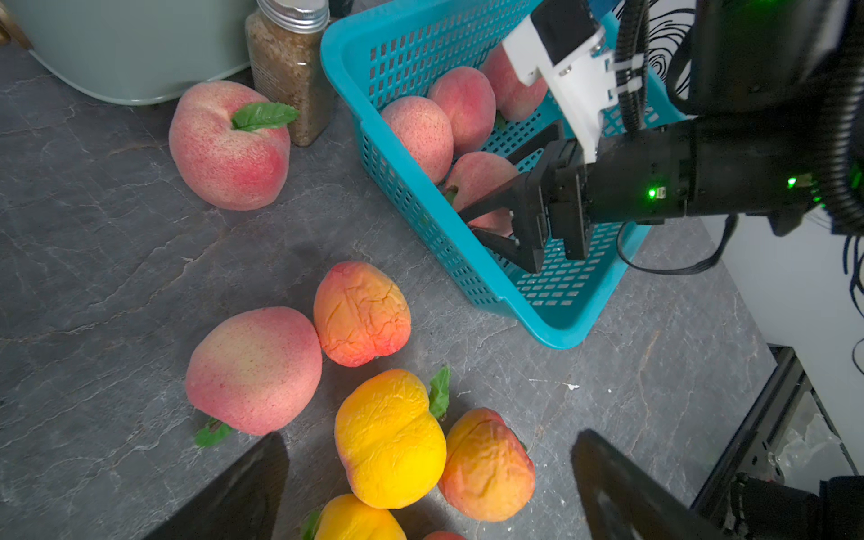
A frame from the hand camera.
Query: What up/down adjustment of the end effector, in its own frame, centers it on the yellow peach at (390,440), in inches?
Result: down by 3.1
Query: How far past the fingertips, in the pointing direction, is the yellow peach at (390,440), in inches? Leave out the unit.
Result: 2.3
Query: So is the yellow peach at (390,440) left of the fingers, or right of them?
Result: left
